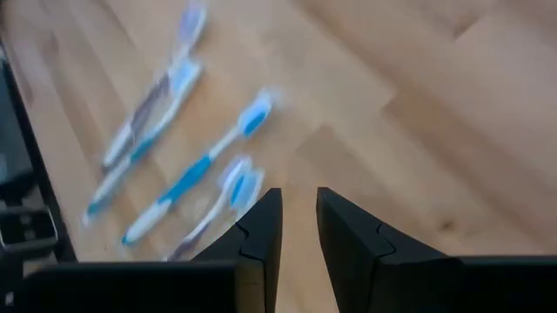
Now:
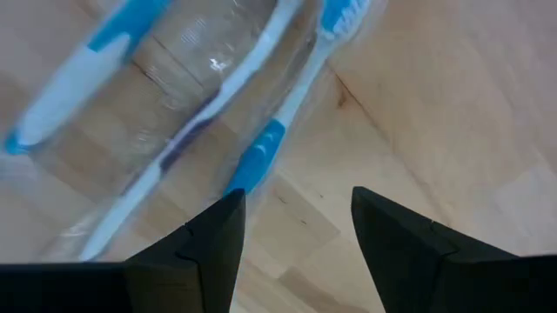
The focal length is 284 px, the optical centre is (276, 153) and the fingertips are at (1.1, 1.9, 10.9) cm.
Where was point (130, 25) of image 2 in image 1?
[172, 197]
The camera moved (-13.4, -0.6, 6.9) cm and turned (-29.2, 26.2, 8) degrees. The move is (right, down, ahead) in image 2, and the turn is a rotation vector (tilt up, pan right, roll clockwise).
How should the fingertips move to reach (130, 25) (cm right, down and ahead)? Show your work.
Match in image 1: (172, 197)
Lens distortion: small
Without the rotation = (172, 197) rotated by (29.2, -26.2, -8) degrees = (-35, 67)
Disparity in x = -35 - 130 = -165 px
Pixels from centre = -35 - 276 = -311 px
Depth = (focal length · move right - pixels from centre · move ahead) / disparity = (284 · (-13.4) - (-311) · 6.9) / (-165) = (-3805.6 - (-2145.9)) / (-165) = -1659.7 / (-165) = 10.1 cm
Right of the camera = (x - centre x) · depth / focal length = (130 - 276) · 10.1 / 284 = -5.2 cm
Down from the camera = (y - centre y) · depth / focal length = (25 - 153) · 10.1 / 284 = -4.6 cm
Offset = (right, down, depth) - fingertips = (-5.2, -4.6, 10.1) - (1.1, 1.9, 10.9) = (-6.3, -6.5, -0.8) cm
If I closed now, would that point be between the fingertips? no
